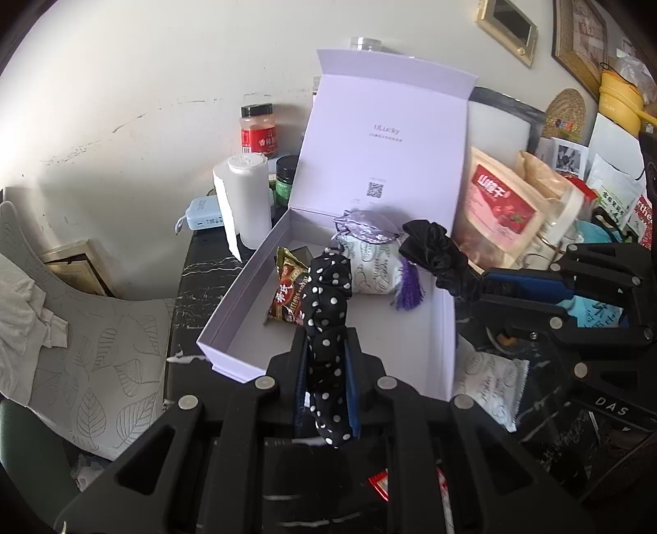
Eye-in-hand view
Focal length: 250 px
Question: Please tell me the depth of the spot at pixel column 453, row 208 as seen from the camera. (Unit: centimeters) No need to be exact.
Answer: It's about 30cm away.

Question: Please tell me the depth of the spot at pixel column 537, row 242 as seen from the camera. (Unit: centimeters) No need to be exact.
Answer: Close to 24cm.

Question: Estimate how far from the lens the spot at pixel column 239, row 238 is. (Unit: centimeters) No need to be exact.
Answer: Its depth is about 39cm.

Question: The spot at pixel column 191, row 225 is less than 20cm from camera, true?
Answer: No

